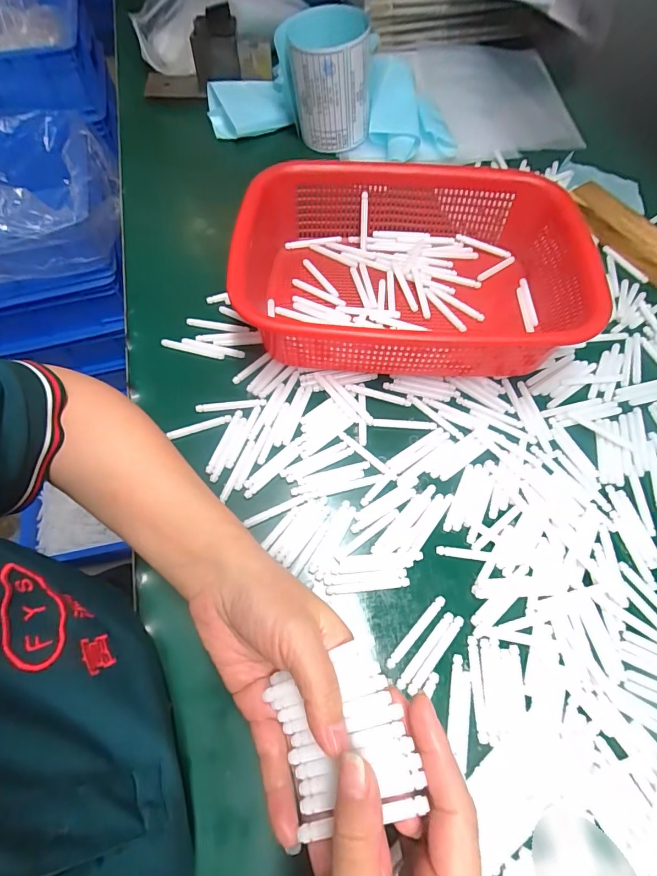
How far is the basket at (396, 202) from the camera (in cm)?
36.5
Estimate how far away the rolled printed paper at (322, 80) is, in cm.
47.7
